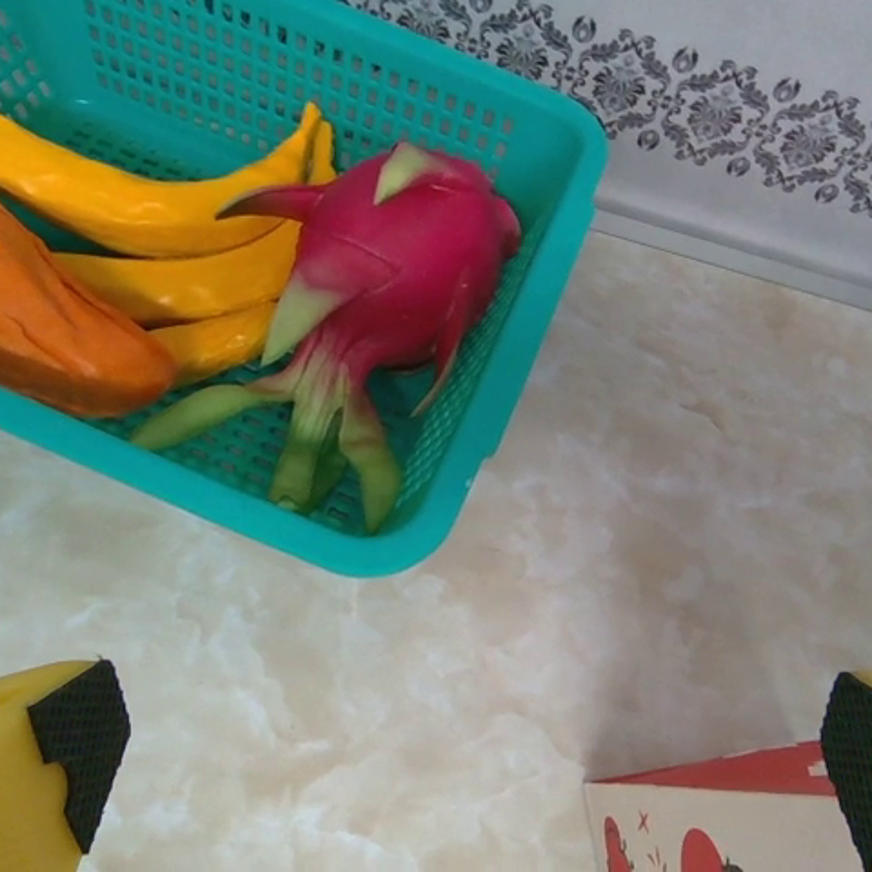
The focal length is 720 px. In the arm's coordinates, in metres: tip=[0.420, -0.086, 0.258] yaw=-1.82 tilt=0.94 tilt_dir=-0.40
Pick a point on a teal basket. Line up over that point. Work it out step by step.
Teal basket: at (164, 89)
Going straight down, the gripper lands at: (362, 774)
Error right in the picture ~ -0.145 m
Error up in the picture ~ 0.364 m
Picture right, in the arm's axes = (cos(yaw), sin(yaw)) = (cos(-1.82), sin(-1.82)) = (-0.247, -0.969)
Picture up, in the arm's axes = (-sin(yaw), cos(yaw)) = (0.969, -0.247)
Move = error right * picture right + error up * picture up = -0.145 * (-0.247, -0.969) + 0.364 * (0.969, -0.247) = (0.389, 0.051) m
Target = tip + move = (0.420, -0.086) + (0.389, 0.051) = (0.809, -0.035) m
Length of the move = sqrt(0.389**2 + 0.051**2) = 0.392 m
Lined up to begin with (within 0.02 m)? 0.392 >= 0.02, so no
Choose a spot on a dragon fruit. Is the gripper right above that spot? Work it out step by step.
Dragon fruit: at (406, 244)
Going straight down, the gripper lands at: (362, 774)
Error right in the picture ~ -0.002 m
Error up in the picture ~ 0.205 m
Picture right, in the arm's axes = (cos(yaw), sin(yaw)) = (cos(-1.82), sin(-1.82)) = (-0.247, -0.969)
Picture up, in the arm's axes = (-sin(yaw), cos(yaw)) = (0.969, -0.247)
Move = error right * picture right + error up * picture up = -0.002 * (-0.247, -0.969) + 0.205 * (0.969, -0.247) = (0.199, -0.049) m
Target = tip + move = (0.420, -0.086) + (0.199, -0.049) = (0.619, -0.135) m
Length of the move = sqrt(0.199**2 + (-0.049)**2) = 0.205 m
Lined up (within 0.02 m)? 0.205 >= 0.02, so no
